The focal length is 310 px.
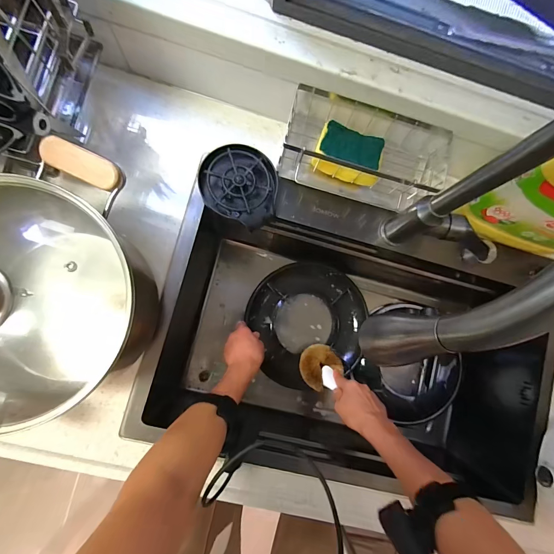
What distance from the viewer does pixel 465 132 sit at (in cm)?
44.3

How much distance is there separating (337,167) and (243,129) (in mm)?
176

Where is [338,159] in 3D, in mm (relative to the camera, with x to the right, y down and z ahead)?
(90, -169, 456)

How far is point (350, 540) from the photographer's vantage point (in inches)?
38.11

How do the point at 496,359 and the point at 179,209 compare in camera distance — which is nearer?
the point at 179,209

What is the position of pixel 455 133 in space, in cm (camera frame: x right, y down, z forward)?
(25.5, -20.4, 44.8)

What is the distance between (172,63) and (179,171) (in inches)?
6.14

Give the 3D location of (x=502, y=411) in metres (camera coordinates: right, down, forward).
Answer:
(0.567, 0.340, 0.754)

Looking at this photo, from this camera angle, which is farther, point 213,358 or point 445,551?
point 213,358

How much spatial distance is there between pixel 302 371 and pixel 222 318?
0.21 meters

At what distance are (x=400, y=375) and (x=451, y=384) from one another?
0.11 meters

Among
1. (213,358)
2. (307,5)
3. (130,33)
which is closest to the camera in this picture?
(307,5)

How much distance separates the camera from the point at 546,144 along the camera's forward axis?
0.829 ft

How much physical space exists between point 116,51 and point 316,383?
644 mm

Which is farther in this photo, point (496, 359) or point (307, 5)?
point (496, 359)

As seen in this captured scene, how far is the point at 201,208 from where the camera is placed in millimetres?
510

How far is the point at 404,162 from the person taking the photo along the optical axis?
1.703ft

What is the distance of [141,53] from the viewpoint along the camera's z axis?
480 mm

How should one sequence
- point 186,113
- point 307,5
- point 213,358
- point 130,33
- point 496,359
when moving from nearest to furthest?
point 307,5
point 130,33
point 186,113
point 213,358
point 496,359

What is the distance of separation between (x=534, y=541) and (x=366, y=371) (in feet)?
1.23

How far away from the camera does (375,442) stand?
433 mm

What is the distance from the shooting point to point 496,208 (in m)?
0.45

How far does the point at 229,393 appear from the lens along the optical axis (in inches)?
17.10
